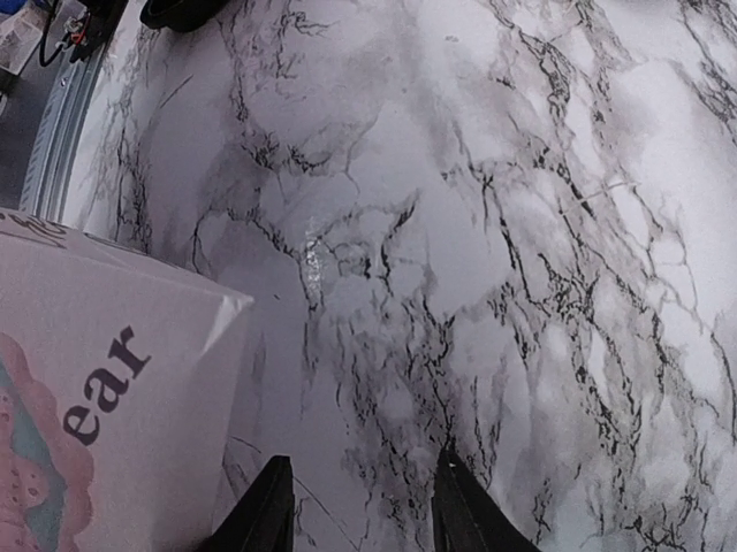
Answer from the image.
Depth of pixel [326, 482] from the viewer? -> 0.125 m.
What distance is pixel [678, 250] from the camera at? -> 0.095 m.
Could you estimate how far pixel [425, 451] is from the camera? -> 0.115 m.
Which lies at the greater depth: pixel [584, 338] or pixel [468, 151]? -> Pixel [468, 151].
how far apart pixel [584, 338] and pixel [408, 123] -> 0.096 m.
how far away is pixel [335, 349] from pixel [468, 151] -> 0.081 m.
